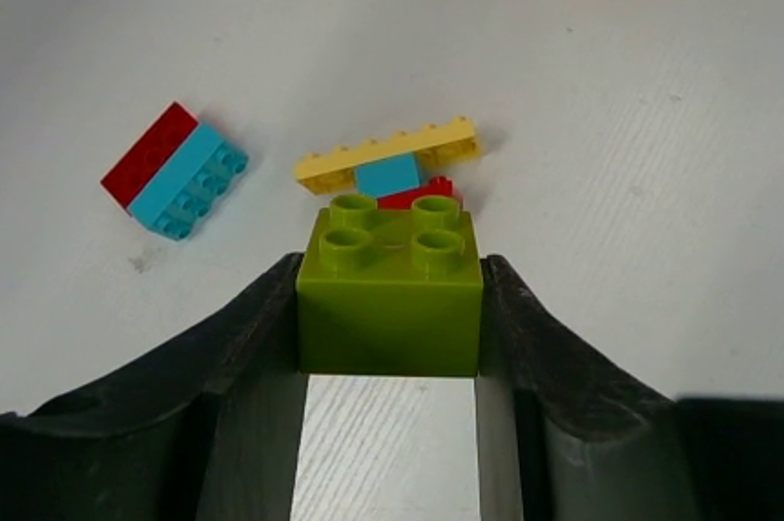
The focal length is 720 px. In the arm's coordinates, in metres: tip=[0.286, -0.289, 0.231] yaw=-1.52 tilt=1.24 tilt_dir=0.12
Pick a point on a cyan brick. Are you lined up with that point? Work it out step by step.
Cyan brick: at (196, 175)
Going straight down, the gripper lands at: (387, 272)
Gap right in the image ≈ -0.154 m
Gap up in the image ≈ 0.103 m
Image right, in the arm's axes = (cos(yaw), sin(yaw)) = (cos(-1.52), sin(-1.52)) = (0.051, -0.999)
Image up, in the arm's axes = (-sin(yaw), cos(yaw)) = (0.999, 0.051)
Move = gap right · image right + gap up · image up = -0.154 · (0.051, -0.999) + 0.103 · (0.999, 0.051) = (0.095, 0.159) m
Target = tip + move = (0.286, -0.289) + (0.095, 0.159) = (0.381, -0.130) m
Length of the move = √(0.095² + 0.159²) = 0.185 m
Lined up (within 0.02 m)? 0.185 ≥ 0.02, so no
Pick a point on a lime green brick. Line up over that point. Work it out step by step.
Lime green brick: at (391, 279)
Going straight down, the gripper lands at: (387, 272)
Gap right in the image ≈ 0.008 m
Gap up in the image ≈ -0.008 m
Image right, in the arm's axes = (cos(yaw), sin(yaw)) = (cos(-1.52), sin(-1.52)) = (0.051, -0.999)
Image up, in the arm's axes = (-sin(yaw), cos(yaw)) = (0.999, 0.051)
Move = gap right · image right + gap up · image up = 0.008 · (0.051, -0.999) + (-0.008) · (0.999, 0.051) = (-0.008, -0.008) m
Target = tip + move = (0.286, -0.289) + (-0.008, -0.008) = (0.278, -0.297) m
Length of the move = √((-0.008)² + (-0.008)²) = 0.011 m
Lined up to begin with (within 0.02 m)? 0.011 < 0.02, so yes
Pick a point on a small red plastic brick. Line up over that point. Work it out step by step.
Small red plastic brick: at (126, 179)
Going straight down, the gripper lands at: (387, 272)
Gap right in the image ≈ -0.201 m
Gap up in the image ≈ 0.107 m
Image right, in the arm's axes = (cos(yaw), sin(yaw)) = (cos(-1.52), sin(-1.52)) = (0.051, -0.999)
Image up, in the arm's axes = (-sin(yaw), cos(yaw)) = (0.999, 0.051)
Move = gap right · image right + gap up · image up = -0.201 · (0.051, -0.999) + 0.107 · (0.999, 0.051) = (0.097, 0.206) m
Target = tip + move = (0.286, -0.289) + (0.097, 0.206) = (0.383, -0.083) m
Length of the move = √(0.097² + 0.206²) = 0.228 m
Lined up to begin with (within 0.02 m)? 0.228 ≥ 0.02, so no
